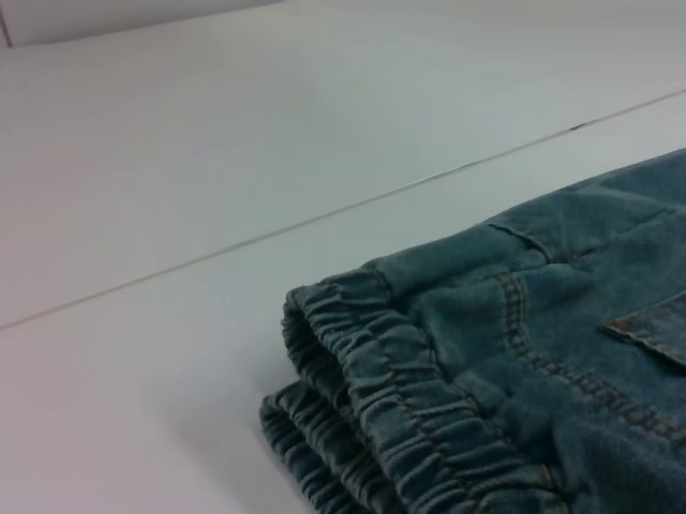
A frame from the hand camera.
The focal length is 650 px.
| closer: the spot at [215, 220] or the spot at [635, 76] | the spot at [215, 220] |
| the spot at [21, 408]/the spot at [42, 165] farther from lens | the spot at [42, 165] |
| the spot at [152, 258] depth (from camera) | 38.0cm |
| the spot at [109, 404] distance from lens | 28.4cm |
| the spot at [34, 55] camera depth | 77.4cm |
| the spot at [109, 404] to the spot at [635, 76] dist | 54.6cm |
